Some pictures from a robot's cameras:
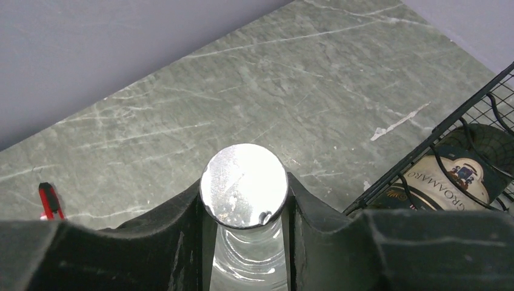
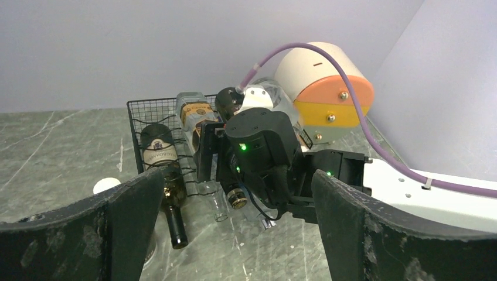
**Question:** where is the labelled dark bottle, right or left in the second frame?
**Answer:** left

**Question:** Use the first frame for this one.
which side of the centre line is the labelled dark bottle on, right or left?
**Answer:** right

